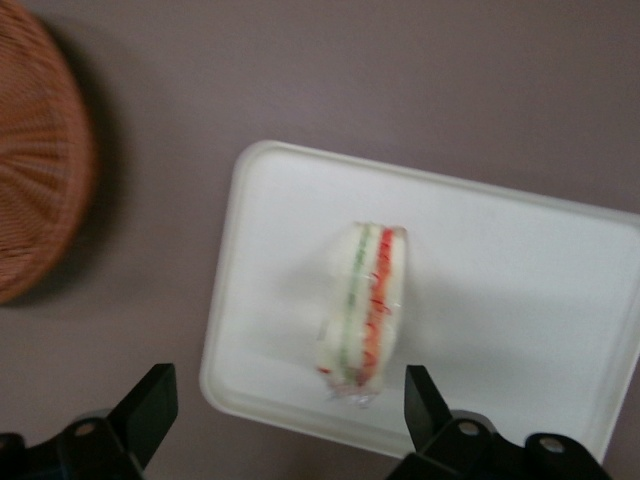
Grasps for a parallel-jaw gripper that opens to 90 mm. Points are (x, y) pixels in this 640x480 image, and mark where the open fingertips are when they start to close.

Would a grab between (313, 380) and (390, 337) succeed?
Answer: No

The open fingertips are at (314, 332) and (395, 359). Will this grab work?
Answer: Yes

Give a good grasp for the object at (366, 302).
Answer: [[315, 315], [403, 345]]

